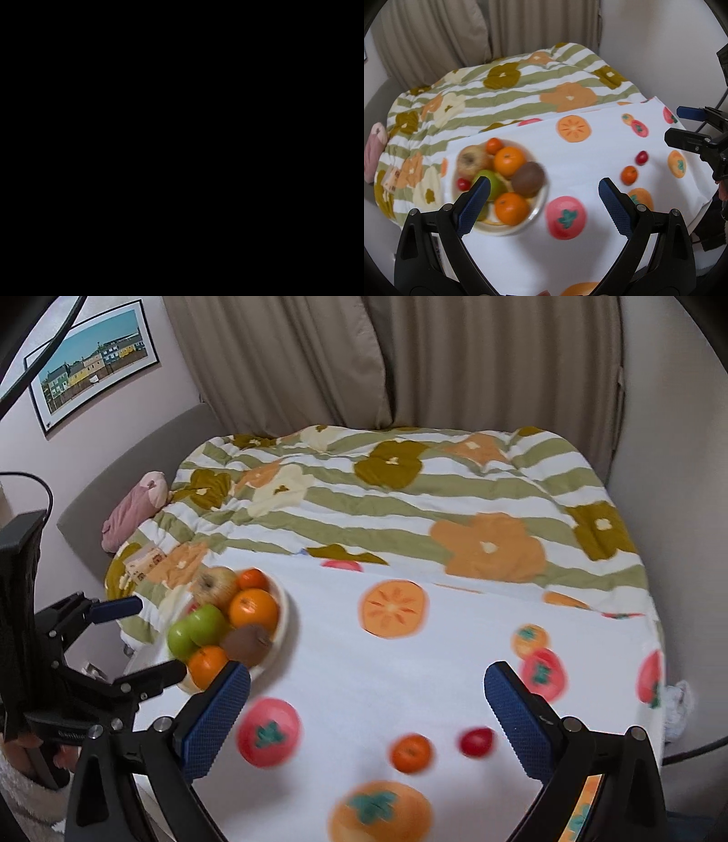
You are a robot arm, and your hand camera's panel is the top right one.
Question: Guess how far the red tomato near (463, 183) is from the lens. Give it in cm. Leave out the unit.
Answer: 23.3

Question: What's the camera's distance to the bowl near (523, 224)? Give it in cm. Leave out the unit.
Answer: 19.0

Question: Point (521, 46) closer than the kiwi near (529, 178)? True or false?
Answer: False.

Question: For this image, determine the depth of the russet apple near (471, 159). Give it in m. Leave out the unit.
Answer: 0.229

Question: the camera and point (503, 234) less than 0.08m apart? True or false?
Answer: False.

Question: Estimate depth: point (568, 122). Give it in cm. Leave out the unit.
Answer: 35.1

